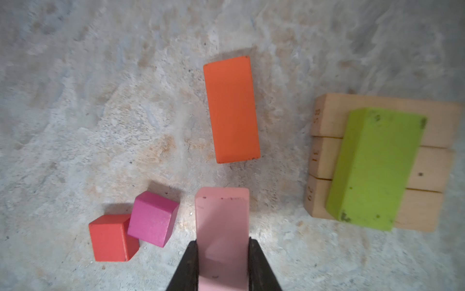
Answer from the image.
### How wide should I open the fingers to get around the red cube at <115, 246>?
0.031m

### Not the pixel distance, the real one: how far is the red cube at <115, 246> from the magenta cube at <154, 214>?
0.043m

